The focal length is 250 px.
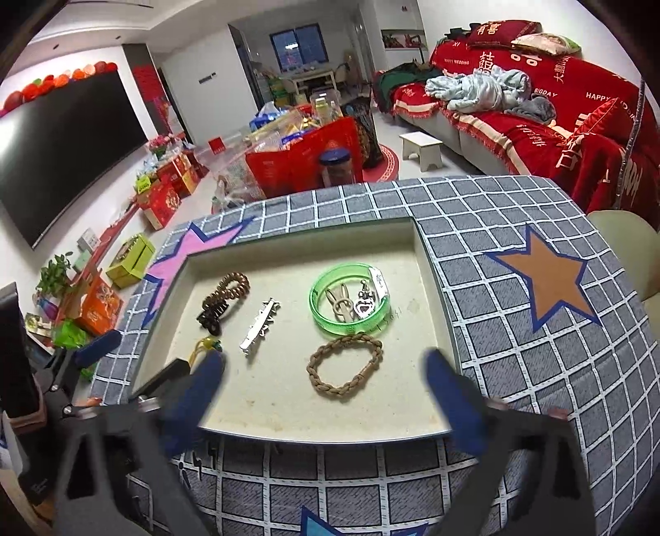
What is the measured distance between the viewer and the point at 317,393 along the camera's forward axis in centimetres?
18.5

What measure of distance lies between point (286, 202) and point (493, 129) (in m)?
1.079

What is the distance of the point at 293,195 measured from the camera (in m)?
0.398

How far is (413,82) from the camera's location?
1748 mm

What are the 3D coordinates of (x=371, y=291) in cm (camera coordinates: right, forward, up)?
(4.5, 23.4, -0.9)

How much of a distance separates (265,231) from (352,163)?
1.592 feet

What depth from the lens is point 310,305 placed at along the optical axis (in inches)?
8.96

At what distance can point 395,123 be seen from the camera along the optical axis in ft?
7.251

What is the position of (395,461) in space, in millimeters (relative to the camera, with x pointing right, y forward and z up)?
(50, 139, -124)

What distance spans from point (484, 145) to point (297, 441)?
1314 mm

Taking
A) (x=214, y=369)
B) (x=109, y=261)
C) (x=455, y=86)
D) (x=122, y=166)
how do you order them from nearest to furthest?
1. (x=214, y=369)
2. (x=455, y=86)
3. (x=109, y=261)
4. (x=122, y=166)

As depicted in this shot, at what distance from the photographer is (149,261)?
154.8cm

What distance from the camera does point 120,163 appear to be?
1747 mm

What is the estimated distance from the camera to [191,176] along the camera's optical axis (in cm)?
222.4

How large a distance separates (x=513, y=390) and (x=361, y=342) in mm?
137

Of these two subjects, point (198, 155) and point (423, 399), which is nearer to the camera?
point (423, 399)

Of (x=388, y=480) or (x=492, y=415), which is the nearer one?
(x=492, y=415)

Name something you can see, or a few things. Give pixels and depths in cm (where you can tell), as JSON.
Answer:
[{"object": "braided bracelet", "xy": [344, 367]}, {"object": "checked bench", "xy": [516, 297], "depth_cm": 19.5}]
